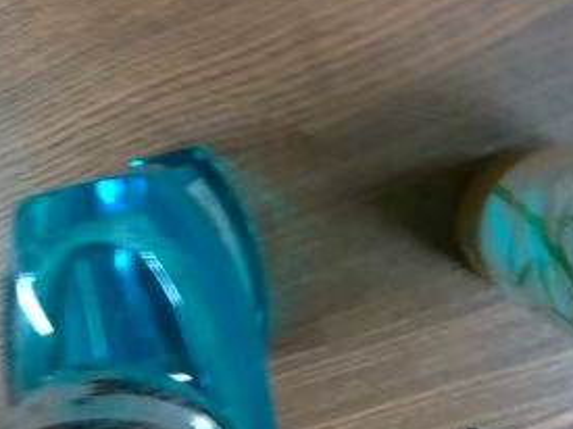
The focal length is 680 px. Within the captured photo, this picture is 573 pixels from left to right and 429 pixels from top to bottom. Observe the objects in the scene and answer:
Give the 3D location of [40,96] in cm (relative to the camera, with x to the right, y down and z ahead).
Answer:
(-8.1, -3.9, 21.3)

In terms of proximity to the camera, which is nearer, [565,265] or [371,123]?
[565,265]

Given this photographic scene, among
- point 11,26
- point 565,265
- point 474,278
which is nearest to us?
point 565,265

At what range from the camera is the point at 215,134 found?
0.22 m

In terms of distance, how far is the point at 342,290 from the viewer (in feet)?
0.75

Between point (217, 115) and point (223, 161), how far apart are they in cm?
1.5

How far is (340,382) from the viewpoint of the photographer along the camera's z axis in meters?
0.23

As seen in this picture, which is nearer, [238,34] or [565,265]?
[565,265]

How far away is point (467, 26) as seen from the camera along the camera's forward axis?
21.9 cm

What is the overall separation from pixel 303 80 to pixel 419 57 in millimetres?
36

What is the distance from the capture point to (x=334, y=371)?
9.13 inches

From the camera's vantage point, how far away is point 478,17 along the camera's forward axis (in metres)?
0.22

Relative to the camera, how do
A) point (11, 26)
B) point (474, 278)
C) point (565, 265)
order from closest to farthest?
1. point (565, 265)
2. point (11, 26)
3. point (474, 278)

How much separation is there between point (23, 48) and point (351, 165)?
113 millimetres

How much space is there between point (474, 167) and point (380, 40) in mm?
50

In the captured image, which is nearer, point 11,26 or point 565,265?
point 565,265

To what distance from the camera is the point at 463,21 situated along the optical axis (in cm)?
21.9

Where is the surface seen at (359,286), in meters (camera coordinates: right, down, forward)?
(0.023, 0.023, 0.228)

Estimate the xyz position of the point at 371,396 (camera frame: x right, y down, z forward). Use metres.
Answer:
(0.027, 0.061, 0.234)

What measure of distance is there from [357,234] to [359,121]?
0.04 m

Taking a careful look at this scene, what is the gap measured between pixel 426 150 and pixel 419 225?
0.079ft

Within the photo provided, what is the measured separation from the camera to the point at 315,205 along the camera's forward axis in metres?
0.22

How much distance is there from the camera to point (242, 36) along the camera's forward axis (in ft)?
0.70
